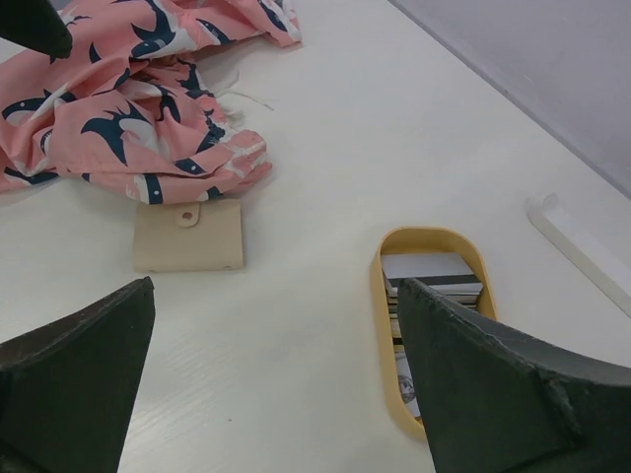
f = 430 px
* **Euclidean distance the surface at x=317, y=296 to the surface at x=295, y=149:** 0.191 m
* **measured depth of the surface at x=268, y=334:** 0.388 m
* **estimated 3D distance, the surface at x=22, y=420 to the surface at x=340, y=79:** 0.587 m
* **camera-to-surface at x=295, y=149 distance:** 0.513 m
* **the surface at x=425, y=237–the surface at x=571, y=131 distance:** 0.303 m
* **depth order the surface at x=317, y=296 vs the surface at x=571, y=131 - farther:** The surface at x=571, y=131
